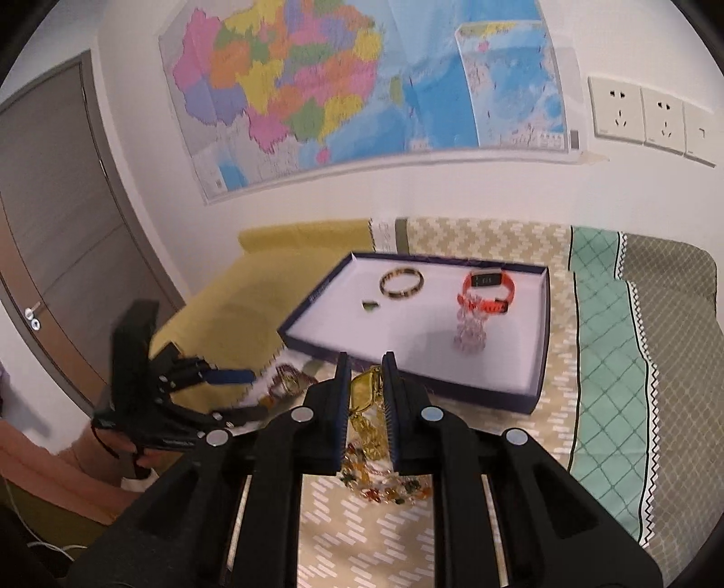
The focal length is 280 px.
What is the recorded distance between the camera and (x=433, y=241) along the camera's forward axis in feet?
1.455

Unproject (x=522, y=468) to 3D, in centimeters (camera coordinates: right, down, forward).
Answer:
(3.9, 4.4, 5.1)

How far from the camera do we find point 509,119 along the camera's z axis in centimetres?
28.9

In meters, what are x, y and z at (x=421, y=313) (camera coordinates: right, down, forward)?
(0.069, 0.027, 0.332)

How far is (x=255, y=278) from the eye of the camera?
0.536m

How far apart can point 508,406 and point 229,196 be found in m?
0.777

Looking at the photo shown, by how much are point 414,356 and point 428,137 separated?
0.312m

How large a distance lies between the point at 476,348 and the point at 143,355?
0.312m

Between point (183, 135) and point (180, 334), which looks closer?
point (180, 334)

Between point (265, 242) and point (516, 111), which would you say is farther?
point (265, 242)

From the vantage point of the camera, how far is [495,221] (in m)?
0.381

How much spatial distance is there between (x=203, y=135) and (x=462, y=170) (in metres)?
0.655

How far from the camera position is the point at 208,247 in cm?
92.3

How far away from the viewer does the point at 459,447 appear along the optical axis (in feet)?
0.202

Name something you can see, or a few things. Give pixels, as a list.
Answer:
- gold chain necklace [366,394]

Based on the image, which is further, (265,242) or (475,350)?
(265,242)

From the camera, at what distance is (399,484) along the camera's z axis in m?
0.181

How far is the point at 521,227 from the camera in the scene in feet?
1.176
